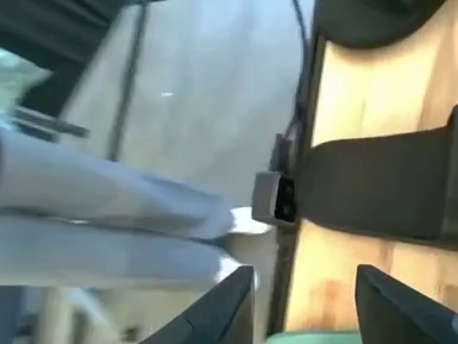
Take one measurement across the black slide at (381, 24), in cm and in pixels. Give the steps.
Physical size: about 10.8 cm
Edge pixels: (317, 24), (422, 24)
Size in the image = 422 - 317 = 105 px
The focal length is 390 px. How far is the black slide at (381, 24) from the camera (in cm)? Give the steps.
Depth = focal length * physical size / size in the image = 390 * 10.8 / 105 = 40.1 cm
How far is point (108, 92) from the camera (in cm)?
207.6
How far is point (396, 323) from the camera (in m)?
0.078
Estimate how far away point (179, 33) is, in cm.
184.0
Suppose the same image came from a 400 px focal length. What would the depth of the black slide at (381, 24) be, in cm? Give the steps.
Depth = focal length * physical size / size in the image = 400 * 10.8 / 105 = 41.1 cm
